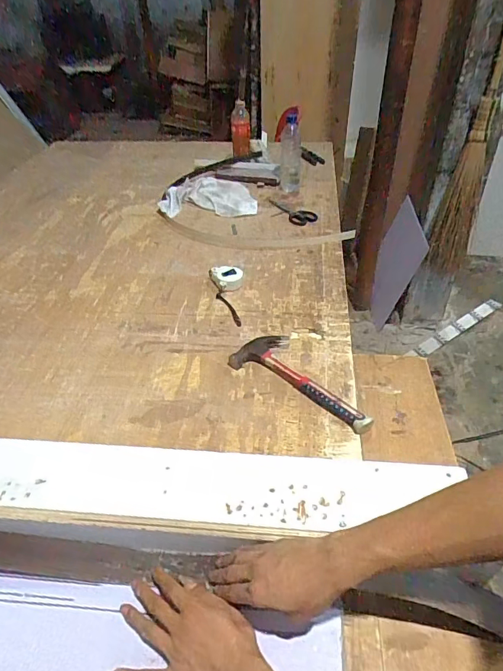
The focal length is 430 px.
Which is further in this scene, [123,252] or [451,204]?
[451,204]

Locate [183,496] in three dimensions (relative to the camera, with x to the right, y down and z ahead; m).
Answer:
(-0.095, 0.224, 0.602)

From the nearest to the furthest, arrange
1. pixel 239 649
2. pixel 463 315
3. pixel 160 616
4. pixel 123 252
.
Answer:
pixel 239 649 → pixel 160 616 → pixel 123 252 → pixel 463 315

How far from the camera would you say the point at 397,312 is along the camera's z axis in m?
2.137

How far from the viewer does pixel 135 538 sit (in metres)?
0.570

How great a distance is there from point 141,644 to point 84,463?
0.267 metres

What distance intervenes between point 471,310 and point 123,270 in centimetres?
182.7

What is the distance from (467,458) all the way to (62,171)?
6.201ft

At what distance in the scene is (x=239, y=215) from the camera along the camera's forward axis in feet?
4.421

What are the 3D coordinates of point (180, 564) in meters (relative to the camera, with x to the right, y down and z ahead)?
(-0.089, 0.289, 0.546)

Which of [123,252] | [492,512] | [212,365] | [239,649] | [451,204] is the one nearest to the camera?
[492,512]

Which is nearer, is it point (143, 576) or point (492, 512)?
point (492, 512)

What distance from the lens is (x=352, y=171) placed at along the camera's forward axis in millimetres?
2070

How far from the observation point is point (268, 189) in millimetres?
1496

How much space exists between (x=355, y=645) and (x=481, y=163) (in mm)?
1690

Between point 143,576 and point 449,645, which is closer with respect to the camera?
point 449,645

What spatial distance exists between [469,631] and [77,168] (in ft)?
6.207

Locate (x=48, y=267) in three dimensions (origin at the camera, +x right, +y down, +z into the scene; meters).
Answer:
(-0.542, -0.183, 1.158)

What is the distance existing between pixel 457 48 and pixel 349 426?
1.399 meters

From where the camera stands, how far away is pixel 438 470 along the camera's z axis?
0.620 meters

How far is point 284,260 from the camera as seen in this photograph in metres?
1.113

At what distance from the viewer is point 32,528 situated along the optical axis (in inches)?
21.97

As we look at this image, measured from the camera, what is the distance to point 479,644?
46.8cm
